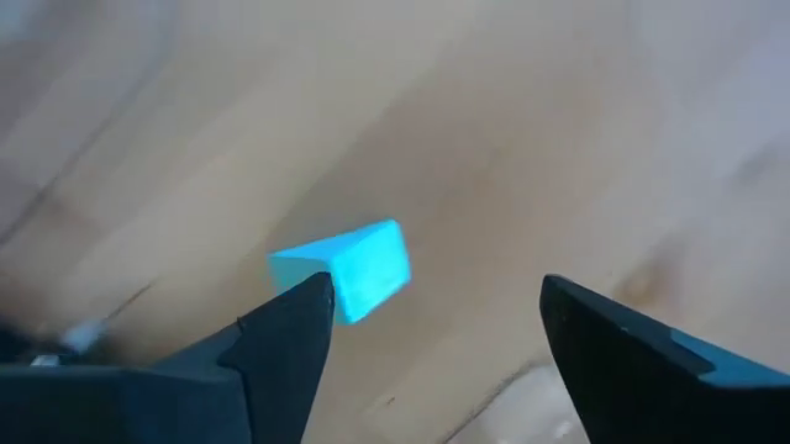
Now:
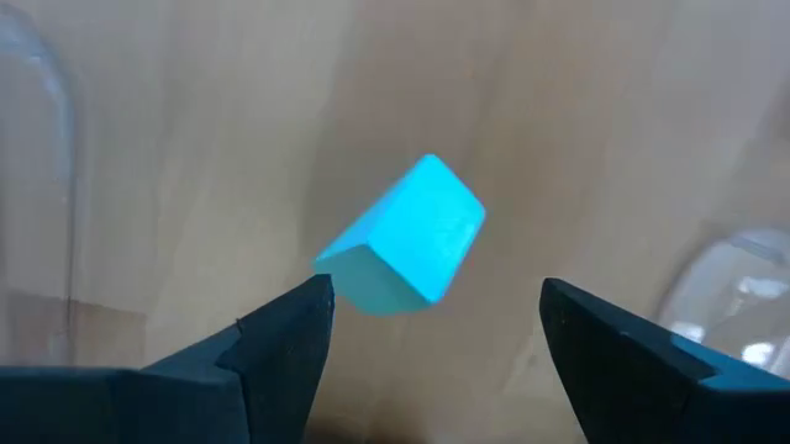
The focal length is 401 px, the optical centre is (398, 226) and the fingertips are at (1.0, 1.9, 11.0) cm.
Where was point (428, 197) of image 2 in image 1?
[378, 250]
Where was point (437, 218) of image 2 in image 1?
[376, 269]
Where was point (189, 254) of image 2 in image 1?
[173, 205]
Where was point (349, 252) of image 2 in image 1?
[311, 261]
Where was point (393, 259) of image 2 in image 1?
[337, 283]
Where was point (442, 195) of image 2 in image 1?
[386, 253]
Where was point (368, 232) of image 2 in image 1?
[329, 256]
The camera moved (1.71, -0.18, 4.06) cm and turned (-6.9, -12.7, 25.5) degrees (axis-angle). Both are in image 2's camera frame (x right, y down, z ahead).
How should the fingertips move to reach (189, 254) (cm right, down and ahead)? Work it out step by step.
In image 1: (173, 205)
Lens distortion: small
With the camera's turn undone = (173, 205) rotated by (6.9, 12.7, -25.5) degrees = (277, 234)
Shift in x = 277 - 189 = 88 px
Pixels from centre = 277 - 398 = -121 px
Depth = (focal length * move right - pixels from centre * move ahead) / shift = (401 * 1.71 - (-121) * 4.06) / 88 = (685.71 - (-491.26)) / 88 = 1176.97 / 88 = 13.4 cm
Right of the camera = (x - centre x) * depth / focal length = (189 - 398) * 13.4 / 401 = -7.0 cm
Down from the camera = (y - centre y) * depth / focal length = (254 - 226) * 13.4 / 401 = 0.9 cm
From the fingertips = (right, down, depth) - fingertips = (-7.0, 0.9, 13.4) - (1.0, 1.9, 11.0) = (-8.0, -1.0, 2.4) cm
Between the fingers? no
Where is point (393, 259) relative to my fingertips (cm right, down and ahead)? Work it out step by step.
In image 1: (337, 283)
Lens distortion: small
With the camera's turn undone = (337, 283) rotated by (6.9, 12.7, -25.5) degrees = (443, 237)
Shift in x = 443 - 393 = 50 px
Pixels from centre = 443 - 398 = 45 px
Depth = (focal length * move right - pixels from centre * move ahead) / shift = (401 * 1.71 - 45 * 4.06) / 50 = (685.71 - 182.7) / 50 = 503.01 / 50 = 10.1 cm
Right of the camera = (x - centre x) * depth / focal length = (393 - 398) * 10.1 / 401 = -0.1 cm
Down from the camera = (y - centre y) * depth / focal length = (259 - 226) * 10.1 / 401 = 0.8 cm
From the fingertips = (right, down, depth) - fingertips = (-0.1, 0.8, 10.1) - (1.0, 1.9, 11.0) = (-1.1, -1.1, -0.9) cm
Between the fingers? maybe
